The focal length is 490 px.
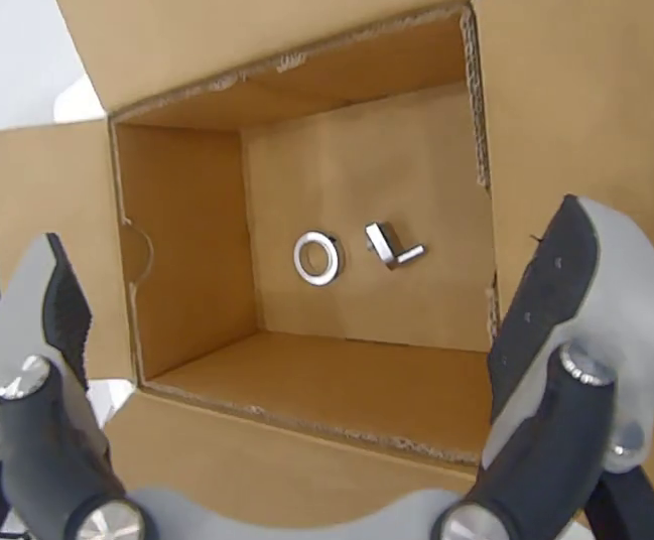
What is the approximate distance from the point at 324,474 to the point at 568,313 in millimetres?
247

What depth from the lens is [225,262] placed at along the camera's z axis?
1.614ft

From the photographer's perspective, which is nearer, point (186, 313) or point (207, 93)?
point (207, 93)

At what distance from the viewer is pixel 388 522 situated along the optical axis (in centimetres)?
6.7

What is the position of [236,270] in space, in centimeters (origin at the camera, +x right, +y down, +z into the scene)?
(-9.9, -0.1, 50.6)

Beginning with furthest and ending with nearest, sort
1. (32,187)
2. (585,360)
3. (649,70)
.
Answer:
(32,187), (649,70), (585,360)

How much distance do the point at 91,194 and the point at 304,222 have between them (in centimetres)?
19.4

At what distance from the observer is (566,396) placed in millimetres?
74

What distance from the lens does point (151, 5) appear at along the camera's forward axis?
0.295 m

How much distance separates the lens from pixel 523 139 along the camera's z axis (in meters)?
0.206

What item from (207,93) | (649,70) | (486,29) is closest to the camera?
(649,70)

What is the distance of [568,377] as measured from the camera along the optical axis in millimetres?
75

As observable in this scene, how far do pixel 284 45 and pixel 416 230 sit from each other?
0.203m

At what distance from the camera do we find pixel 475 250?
388 millimetres

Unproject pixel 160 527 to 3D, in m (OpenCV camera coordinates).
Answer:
(-0.022, 0.033, 0.065)

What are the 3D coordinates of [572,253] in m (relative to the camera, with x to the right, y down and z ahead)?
(0.045, -0.003, 0.090)

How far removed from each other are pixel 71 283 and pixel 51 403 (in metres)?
0.037

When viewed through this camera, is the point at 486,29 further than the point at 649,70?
Yes

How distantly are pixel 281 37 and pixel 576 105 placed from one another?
0.163 m

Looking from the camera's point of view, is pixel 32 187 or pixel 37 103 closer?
pixel 32 187

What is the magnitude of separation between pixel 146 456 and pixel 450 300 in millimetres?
261

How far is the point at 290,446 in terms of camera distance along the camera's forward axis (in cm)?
32.2

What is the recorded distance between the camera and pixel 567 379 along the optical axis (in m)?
0.075
